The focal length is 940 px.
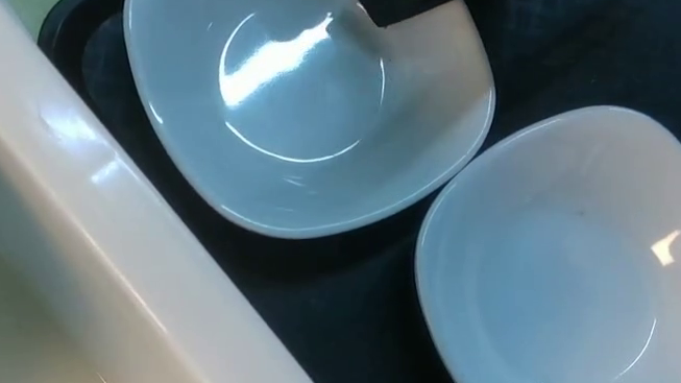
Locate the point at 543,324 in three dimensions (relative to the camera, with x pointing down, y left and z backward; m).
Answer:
(0.050, -0.076, -0.358)

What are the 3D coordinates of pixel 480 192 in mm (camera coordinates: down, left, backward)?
(1, -51, -351)

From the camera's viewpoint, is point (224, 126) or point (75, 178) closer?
point (75, 178)

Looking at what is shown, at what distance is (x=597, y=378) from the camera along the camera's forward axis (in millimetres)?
356

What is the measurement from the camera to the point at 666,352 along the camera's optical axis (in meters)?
0.361

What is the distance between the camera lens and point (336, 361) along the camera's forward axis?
1.122 feet

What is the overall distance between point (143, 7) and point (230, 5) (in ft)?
0.123

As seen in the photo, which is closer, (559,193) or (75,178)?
(75,178)

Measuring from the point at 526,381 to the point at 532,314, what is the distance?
0.084 ft

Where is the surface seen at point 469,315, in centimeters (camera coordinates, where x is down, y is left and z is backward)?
(4.6, -4.7, -34.6)

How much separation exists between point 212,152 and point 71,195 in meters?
0.133

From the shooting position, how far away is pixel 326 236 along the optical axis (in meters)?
0.353

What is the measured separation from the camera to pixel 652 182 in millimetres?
370

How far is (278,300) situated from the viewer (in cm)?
34.3

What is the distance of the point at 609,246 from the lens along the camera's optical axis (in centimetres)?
37.1

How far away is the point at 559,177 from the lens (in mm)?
366

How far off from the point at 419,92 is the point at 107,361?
0.508 ft

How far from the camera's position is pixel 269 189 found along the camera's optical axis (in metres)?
0.343

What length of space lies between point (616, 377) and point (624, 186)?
0.073 metres

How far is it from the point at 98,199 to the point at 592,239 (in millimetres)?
221
